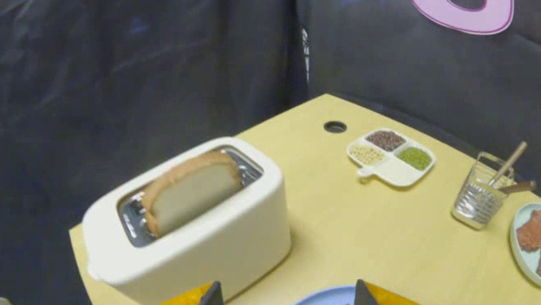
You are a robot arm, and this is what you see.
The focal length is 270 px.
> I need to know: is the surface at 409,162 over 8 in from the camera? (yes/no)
yes
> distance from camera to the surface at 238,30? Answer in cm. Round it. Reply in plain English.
The surface at 238,30 has a depth from the camera of 70 cm.
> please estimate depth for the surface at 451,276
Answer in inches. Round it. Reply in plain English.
The surface at 451,276 appears at a camera distance of 11 in.
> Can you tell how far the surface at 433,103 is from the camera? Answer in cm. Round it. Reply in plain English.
The distance between the lens and the surface at 433,103 is 59 cm.
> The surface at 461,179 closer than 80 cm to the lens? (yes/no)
yes
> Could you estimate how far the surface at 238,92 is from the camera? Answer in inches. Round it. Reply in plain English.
The estimated depth of the surface at 238,92 from the camera is 32 in.
